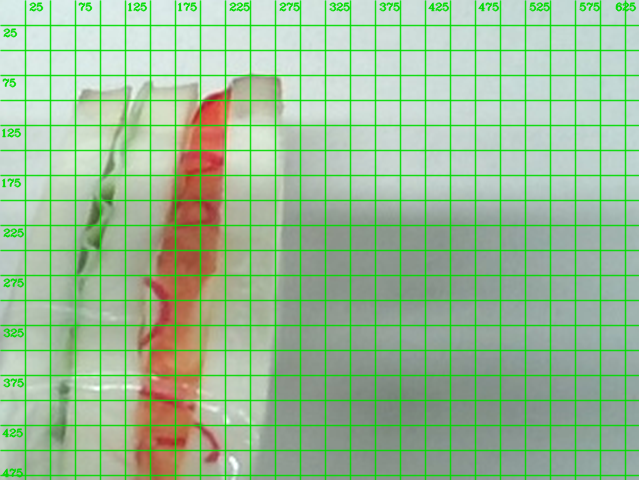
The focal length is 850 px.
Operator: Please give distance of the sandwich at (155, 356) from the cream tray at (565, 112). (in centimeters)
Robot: Around 16.4 cm.
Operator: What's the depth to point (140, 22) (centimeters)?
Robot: Roughly 24.3 cm from the viewpoint.
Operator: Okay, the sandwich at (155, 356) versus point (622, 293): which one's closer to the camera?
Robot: The sandwich at (155, 356) is closer.
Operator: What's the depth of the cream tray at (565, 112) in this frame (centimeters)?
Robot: Somewhere near 26.2 cm.
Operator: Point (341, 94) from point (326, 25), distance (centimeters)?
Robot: My estimate is 2.0 cm.
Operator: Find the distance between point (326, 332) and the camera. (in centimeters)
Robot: It's 26.7 cm away.
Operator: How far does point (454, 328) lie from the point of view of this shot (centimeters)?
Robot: Approximately 27.1 cm.
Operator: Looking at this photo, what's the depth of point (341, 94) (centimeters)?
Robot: I'd say 25.3 cm.
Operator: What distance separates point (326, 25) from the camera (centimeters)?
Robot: Around 24.9 cm.
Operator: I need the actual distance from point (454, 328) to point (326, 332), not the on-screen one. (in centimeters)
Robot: About 4.0 cm apart.
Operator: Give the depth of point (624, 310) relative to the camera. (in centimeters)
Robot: About 27.6 cm from the camera.
